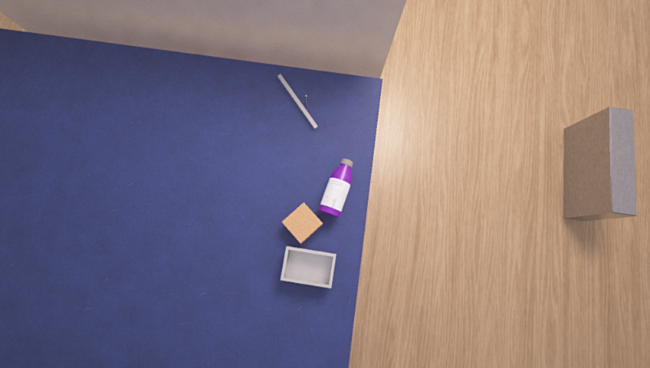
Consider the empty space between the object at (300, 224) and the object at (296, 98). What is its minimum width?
20.0 centimetres
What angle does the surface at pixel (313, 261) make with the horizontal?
0 deg
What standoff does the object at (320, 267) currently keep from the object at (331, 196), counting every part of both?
8.7 centimetres
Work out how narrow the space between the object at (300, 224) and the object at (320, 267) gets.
1.2 centimetres
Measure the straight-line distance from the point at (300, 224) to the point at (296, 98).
33.6 centimetres
